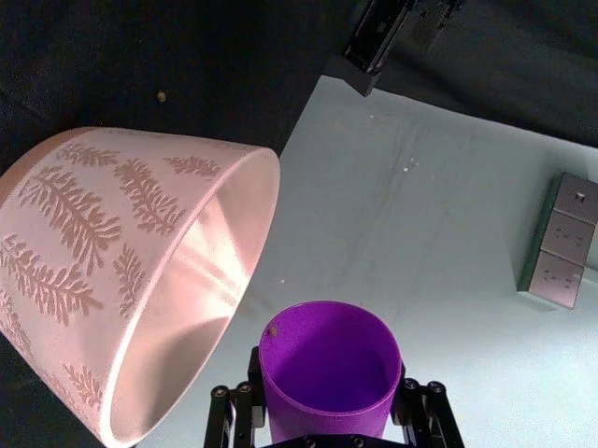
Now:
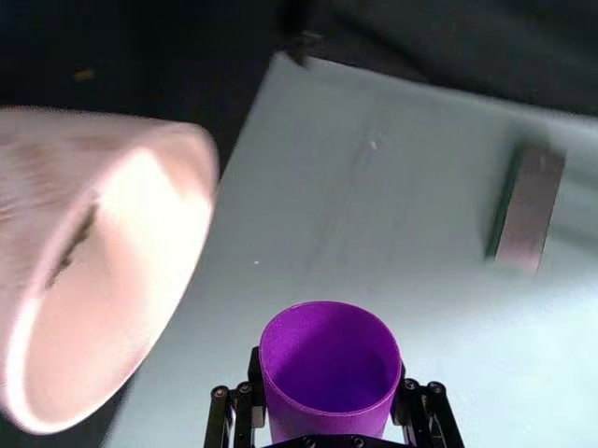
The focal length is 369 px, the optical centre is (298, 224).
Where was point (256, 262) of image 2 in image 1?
[282, 279]
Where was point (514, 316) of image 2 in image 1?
[545, 354]
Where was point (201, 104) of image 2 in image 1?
[252, 123]
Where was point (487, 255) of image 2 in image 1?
[519, 288]
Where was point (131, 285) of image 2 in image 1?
[185, 300]
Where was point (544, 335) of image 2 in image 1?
[578, 377]
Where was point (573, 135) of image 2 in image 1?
out of view
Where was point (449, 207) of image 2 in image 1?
[481, 236]
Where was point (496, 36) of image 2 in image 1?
[537, 68]
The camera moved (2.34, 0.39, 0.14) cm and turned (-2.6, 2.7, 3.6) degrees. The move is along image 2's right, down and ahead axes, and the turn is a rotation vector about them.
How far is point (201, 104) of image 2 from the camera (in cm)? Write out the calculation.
In image 1: (252, 123)
Lens distortion: small
With the camera's turn undone = (252, 123) rotated by (2.6, -2.7, -3.6) degrees = (227, 108)
Parallax in x = 227 - 201 = 26 px
Pixels from centre = 227 - 298 = -71 px
Depth = (focal length * move right - pixels from centre * move ahead) / parallax = (369 * 2.34 - (-71) * 0.14) / 26 = (863.46 - (-9.94)) / 26 = 873.4 / 26 = 33.6 cm
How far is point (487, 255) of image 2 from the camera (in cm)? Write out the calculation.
In image 1: (519, 288)
Lens distortion: small
With the camera's turn undone = (519, 288) rotated by (2.6, -2.7, -3.6) degrees = (498, 256)
Parallax in x = 498 - 487 = 11 px
Pixels from centre = 498 - 298 = 200 px
Depth = (focal length * move right - pixels from centre * move ahead) / parallax = (369 * 2.34 - 200 * 0.14) / 11 = (863.46 - 28) / 11 = 835.46 / 11 = 76.0 cm
